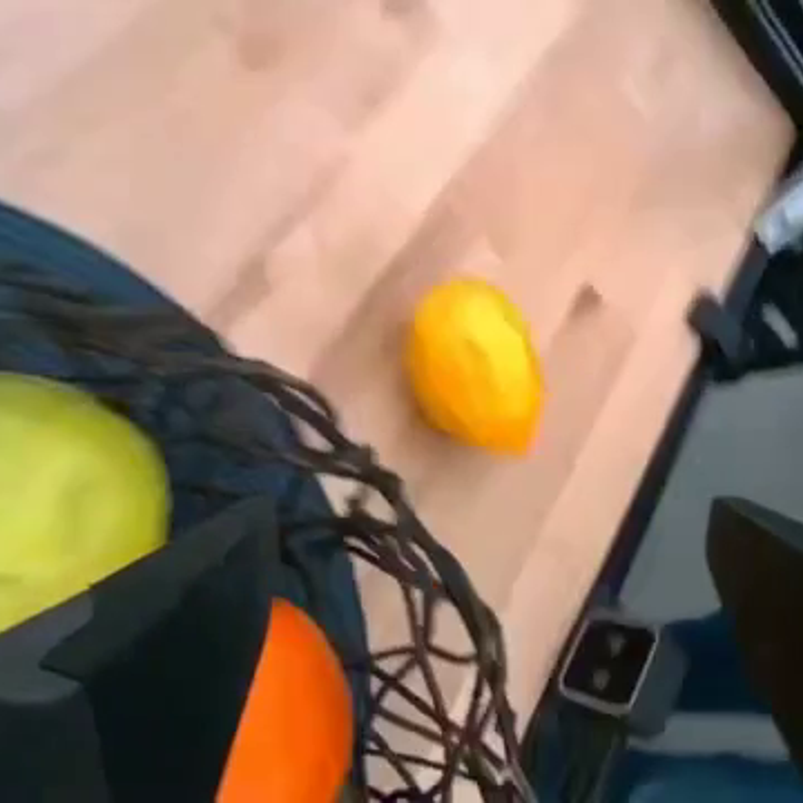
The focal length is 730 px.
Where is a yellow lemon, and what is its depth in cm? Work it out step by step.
Pixel: (471, 360)
Edge pixels: (472, 279), (472, 444)
Size in pixels = 444 - 279 = 165 px
Actual size ≈ 6.9 cm
Depth = focal length · actual size / size in pixels = 730 · 6.9 / 165 = 30.5 cm
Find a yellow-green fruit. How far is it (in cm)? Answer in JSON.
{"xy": [5, 480], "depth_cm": 15.4}
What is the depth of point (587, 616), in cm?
36.0
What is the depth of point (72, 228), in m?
0.261
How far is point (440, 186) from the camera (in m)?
0.349
